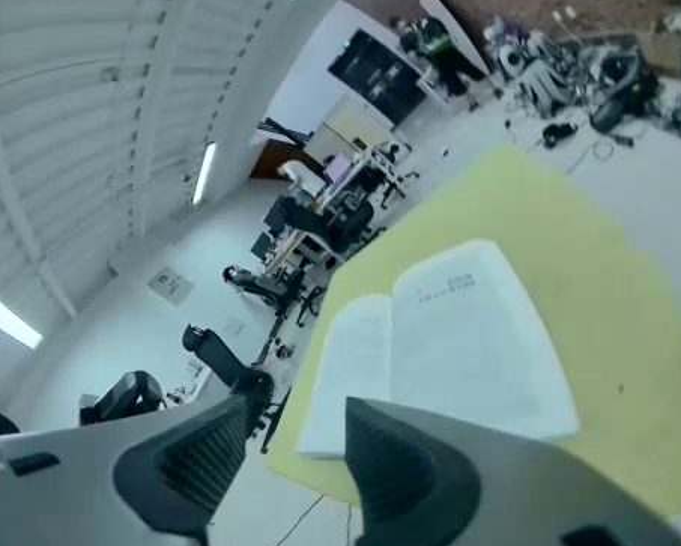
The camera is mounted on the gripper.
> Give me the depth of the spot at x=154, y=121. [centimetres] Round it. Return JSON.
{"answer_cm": 164}
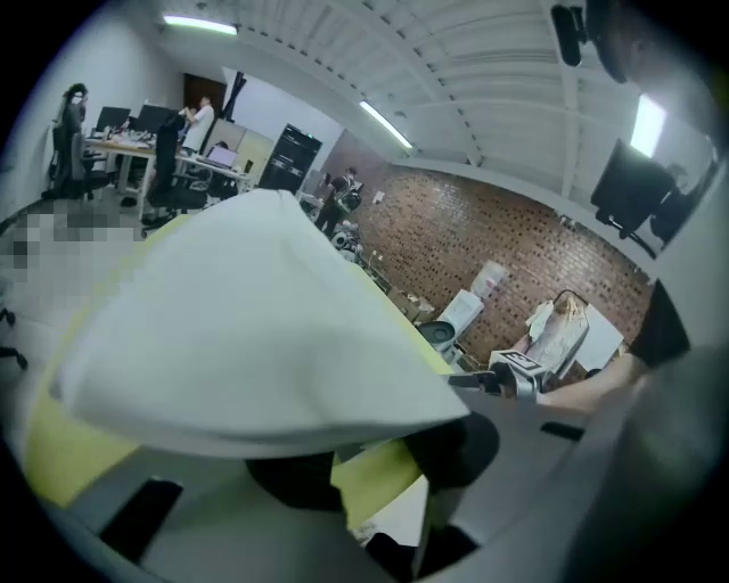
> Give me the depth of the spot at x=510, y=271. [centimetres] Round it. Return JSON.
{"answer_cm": 188}
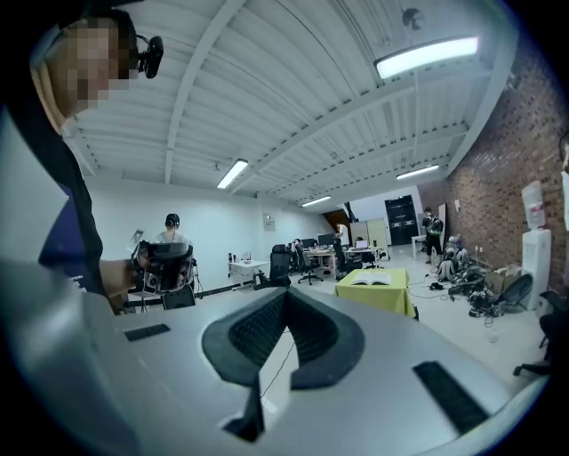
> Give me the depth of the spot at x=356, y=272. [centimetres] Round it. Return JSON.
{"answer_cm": 146}
